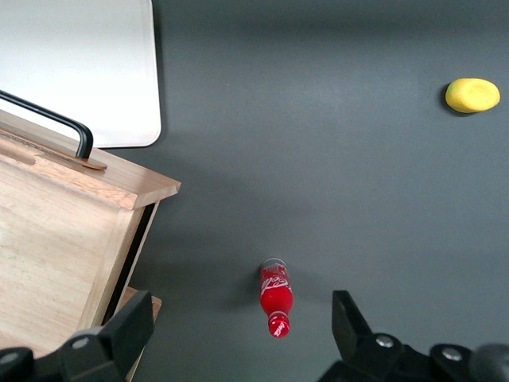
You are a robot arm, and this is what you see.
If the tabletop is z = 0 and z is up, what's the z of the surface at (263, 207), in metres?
0.000

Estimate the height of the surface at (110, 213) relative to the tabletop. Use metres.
0.216

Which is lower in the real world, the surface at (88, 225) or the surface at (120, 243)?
surface at (88, 225)

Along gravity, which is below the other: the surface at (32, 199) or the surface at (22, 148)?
surface at (32, 199)

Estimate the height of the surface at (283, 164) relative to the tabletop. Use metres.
0.000

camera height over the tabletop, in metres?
0.563

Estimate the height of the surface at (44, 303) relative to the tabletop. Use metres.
0.216

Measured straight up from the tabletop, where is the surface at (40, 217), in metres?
0.214

